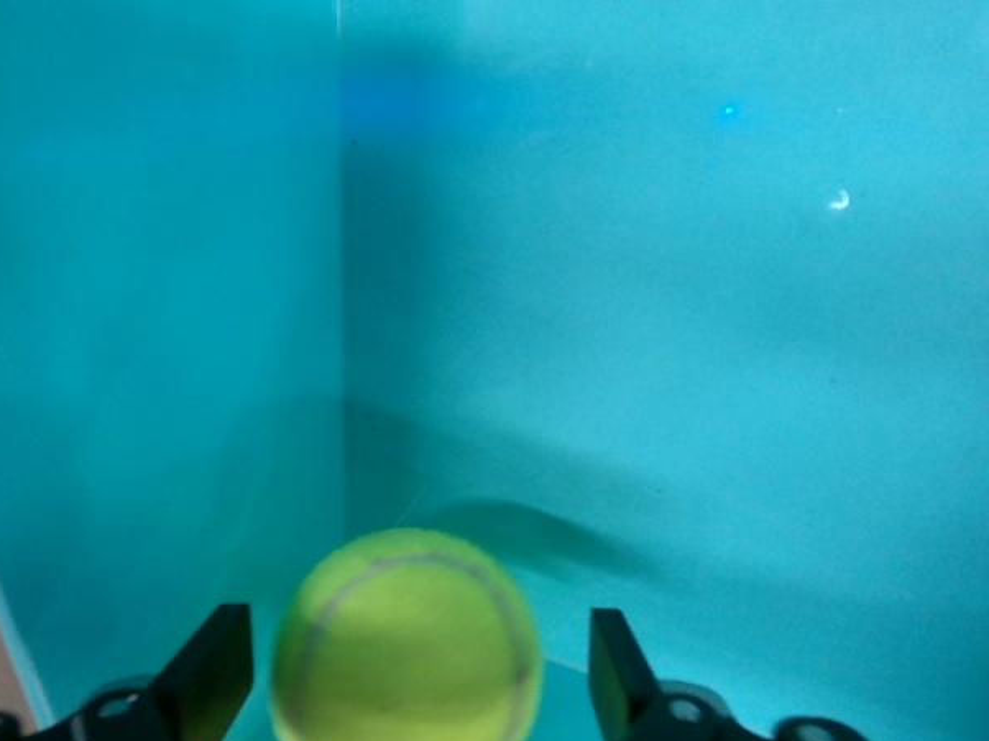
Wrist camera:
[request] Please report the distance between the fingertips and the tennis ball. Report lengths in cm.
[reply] Close to 2.6 centimeters.
